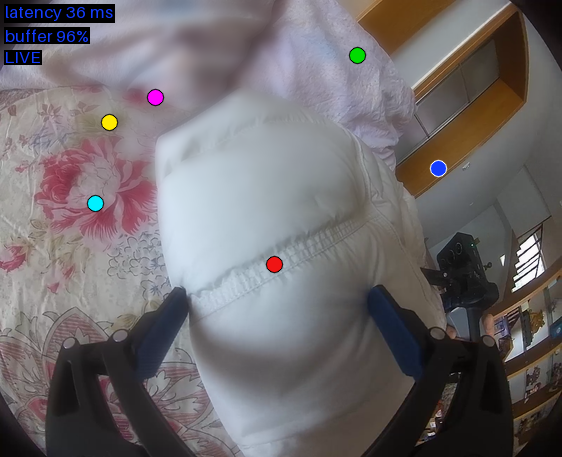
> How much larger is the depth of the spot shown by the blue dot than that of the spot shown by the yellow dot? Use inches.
43.0 in
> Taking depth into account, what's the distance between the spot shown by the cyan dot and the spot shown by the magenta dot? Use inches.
7.9 in
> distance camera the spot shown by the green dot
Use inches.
12.4 in
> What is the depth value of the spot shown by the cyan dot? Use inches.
5.1 in
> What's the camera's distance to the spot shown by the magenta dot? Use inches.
9.2 in
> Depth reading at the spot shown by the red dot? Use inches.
3.9 in
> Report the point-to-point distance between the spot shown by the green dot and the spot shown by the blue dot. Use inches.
55.5 in
